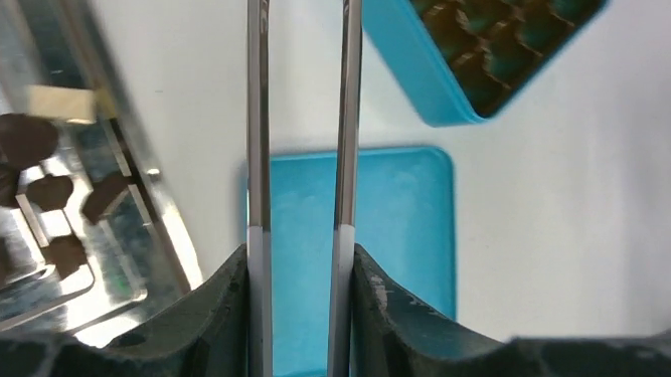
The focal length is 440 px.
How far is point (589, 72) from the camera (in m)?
0.44
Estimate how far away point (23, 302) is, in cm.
27.6
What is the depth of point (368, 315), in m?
0.08
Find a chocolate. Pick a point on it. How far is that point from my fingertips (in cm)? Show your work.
Where the fingertips would meet: at (301, 249), depth ≈ 14.9 cm
Chocolate: at (25, 133), depth ≈ 25.9 cm
Ahead = object depth - fingertip depth = 25.9 - 14.9 = 11.0 cm
Right of the fingertips ≈ -16.7 cm
Down from the fingertips ≈ -5.6 cm
Total distance = √(ahead² + right² + down²) = √(11.0² + (-16.7)² + (-5.6)²) = 20.8 cm
